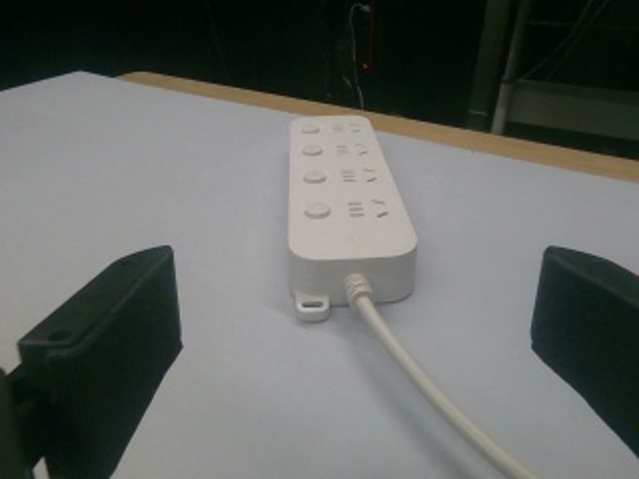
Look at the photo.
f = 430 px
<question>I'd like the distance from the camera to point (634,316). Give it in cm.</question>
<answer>7.3</answer>
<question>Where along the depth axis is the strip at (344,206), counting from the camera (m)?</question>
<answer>0.253</answer>
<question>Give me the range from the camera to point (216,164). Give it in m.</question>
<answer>0.375</answer>
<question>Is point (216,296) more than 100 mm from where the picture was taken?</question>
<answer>yes</answer>
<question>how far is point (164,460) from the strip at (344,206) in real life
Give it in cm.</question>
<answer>15.6</answer>
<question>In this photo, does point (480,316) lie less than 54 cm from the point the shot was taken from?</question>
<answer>yes</answer>
